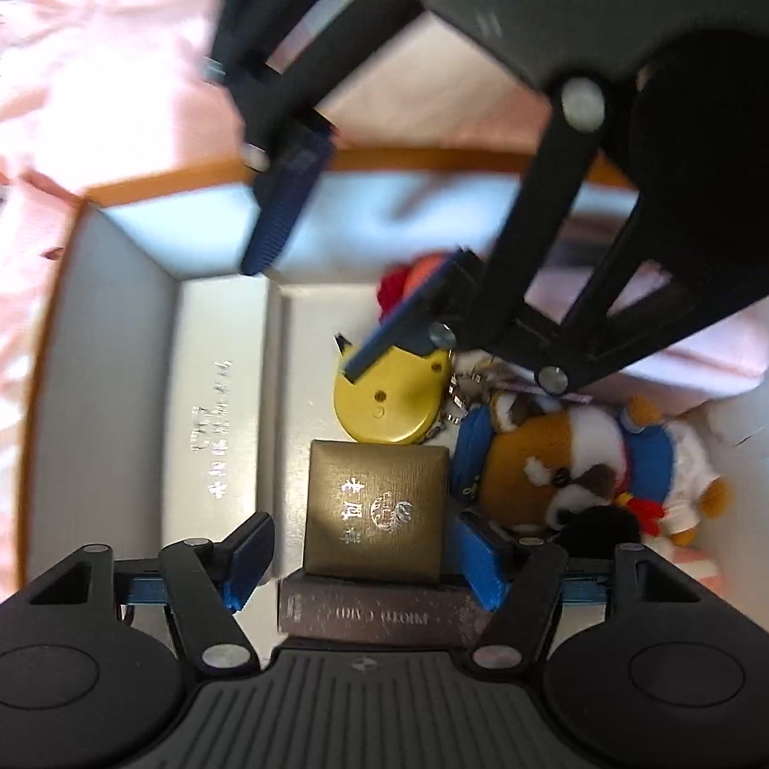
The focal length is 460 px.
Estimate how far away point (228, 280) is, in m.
0.22
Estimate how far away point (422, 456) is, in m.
0.14
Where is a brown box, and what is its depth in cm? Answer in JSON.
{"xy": [373, 500], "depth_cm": 14.0}
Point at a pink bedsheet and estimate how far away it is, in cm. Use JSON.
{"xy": [40, 101], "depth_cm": 20.7}
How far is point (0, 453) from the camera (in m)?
0.19
